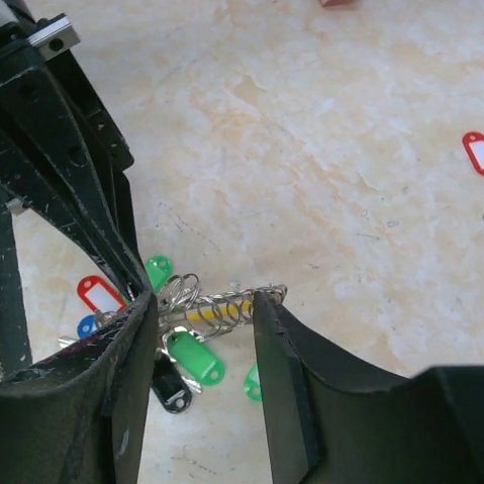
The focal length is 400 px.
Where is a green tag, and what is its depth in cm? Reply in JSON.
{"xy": [159, 265], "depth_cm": 32.0}
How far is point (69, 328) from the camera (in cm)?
30.4
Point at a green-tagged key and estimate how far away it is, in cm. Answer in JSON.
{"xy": [192, 354], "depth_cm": 29.1}
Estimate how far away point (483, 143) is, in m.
0.366
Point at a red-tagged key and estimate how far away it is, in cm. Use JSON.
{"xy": [479, 151], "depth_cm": 36.3}
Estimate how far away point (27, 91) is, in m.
0.154
